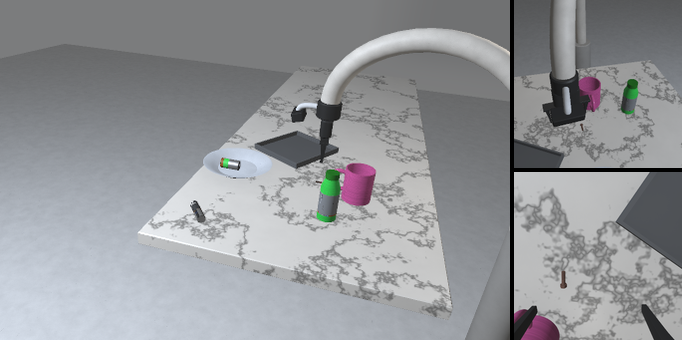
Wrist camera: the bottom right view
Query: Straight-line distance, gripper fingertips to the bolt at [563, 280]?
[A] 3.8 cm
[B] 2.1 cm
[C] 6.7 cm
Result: C
